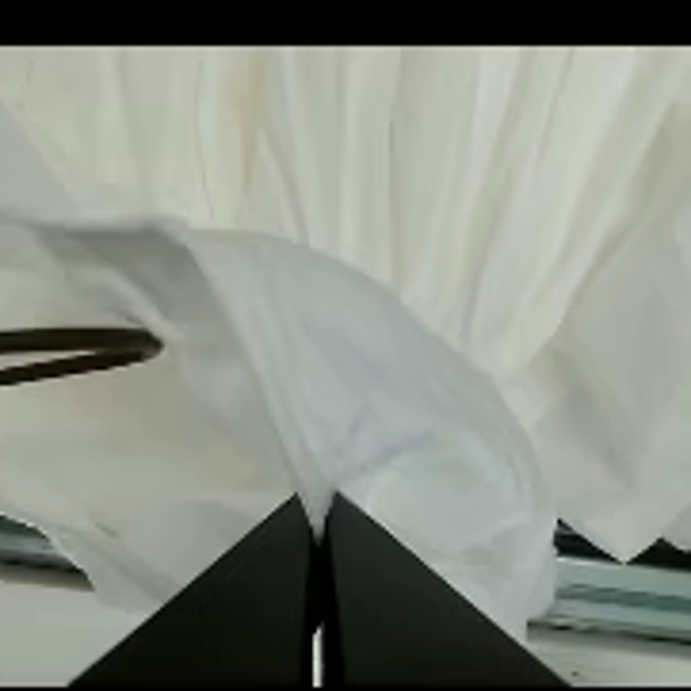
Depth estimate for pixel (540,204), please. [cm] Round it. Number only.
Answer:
34
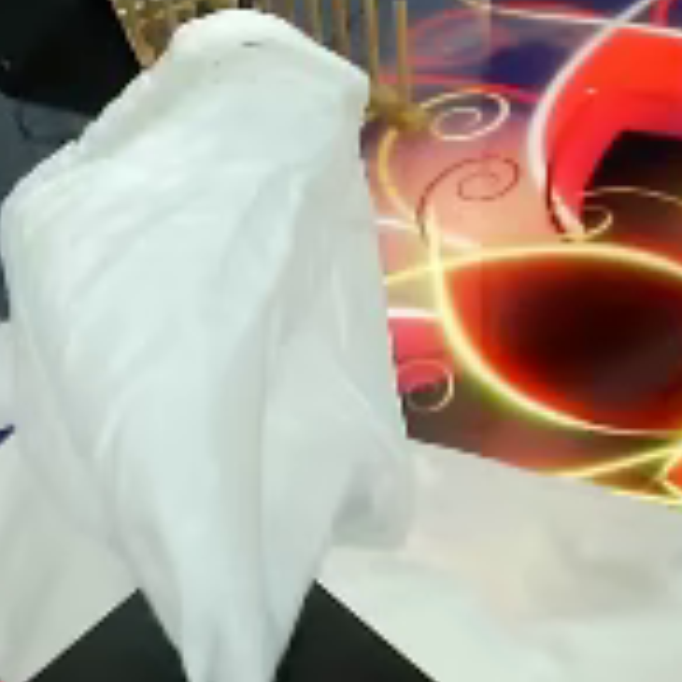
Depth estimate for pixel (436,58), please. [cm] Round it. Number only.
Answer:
93
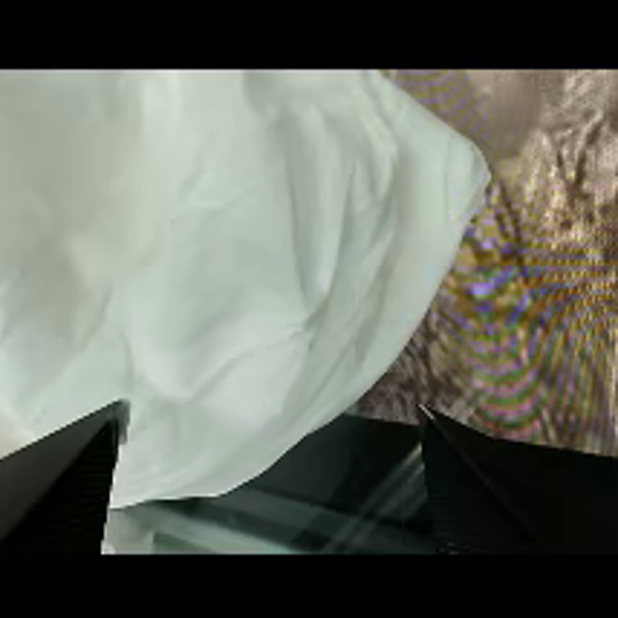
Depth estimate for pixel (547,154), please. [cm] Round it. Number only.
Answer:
17
